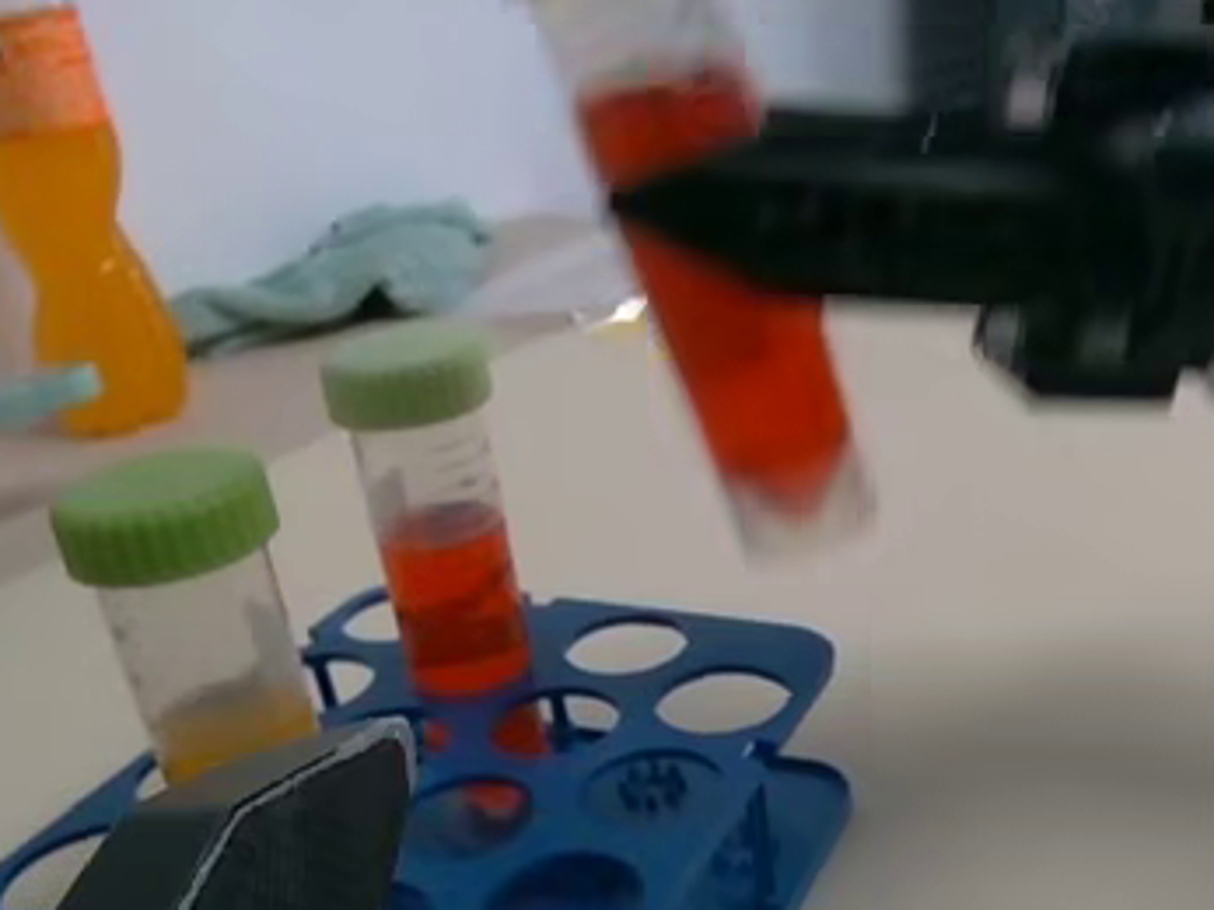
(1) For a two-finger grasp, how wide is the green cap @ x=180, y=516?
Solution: I'd estimate 0.032 meters.
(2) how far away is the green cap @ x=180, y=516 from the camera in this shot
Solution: 0.208 meters or so.
